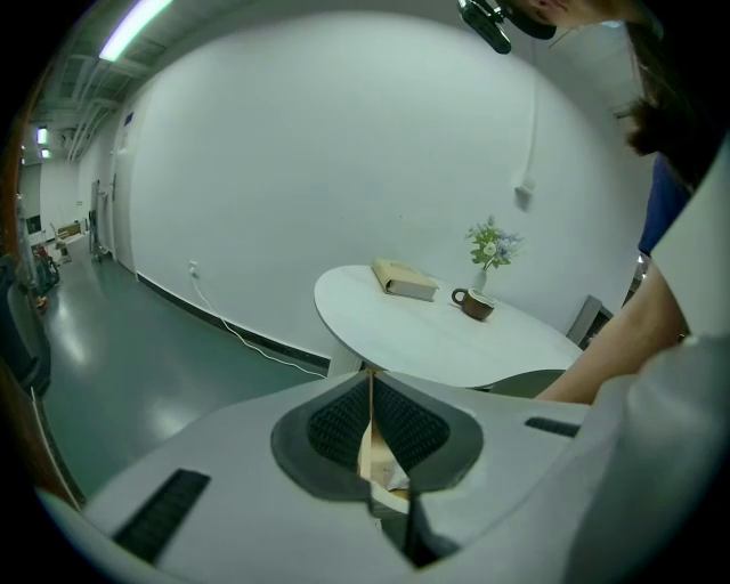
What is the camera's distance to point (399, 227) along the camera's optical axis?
718 mm

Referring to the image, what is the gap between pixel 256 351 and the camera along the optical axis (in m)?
0.968

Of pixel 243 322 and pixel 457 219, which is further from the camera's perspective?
pixel 243 322

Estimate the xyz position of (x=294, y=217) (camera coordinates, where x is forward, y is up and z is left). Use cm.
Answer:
(72.2, 33.2, 33.9)

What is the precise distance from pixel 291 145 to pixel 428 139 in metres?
0.600

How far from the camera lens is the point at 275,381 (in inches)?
33.33

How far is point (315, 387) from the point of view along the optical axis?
0.275 ft

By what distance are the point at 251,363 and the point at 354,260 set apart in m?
0.876

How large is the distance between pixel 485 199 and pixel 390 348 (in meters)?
0.802

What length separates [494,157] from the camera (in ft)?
1.857

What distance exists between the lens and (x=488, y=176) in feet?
1.975

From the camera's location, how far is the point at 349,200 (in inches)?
27.04

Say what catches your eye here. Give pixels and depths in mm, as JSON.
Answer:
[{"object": "desk", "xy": [434, 337], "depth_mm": 326}]

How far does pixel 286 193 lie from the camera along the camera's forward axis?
0.684 metres

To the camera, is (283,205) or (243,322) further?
(243,322)

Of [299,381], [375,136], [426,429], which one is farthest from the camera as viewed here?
[299,381]

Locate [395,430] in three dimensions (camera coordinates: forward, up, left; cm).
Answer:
(8.2, -8.1, -1.5)

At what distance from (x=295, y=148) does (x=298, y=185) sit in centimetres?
17.4
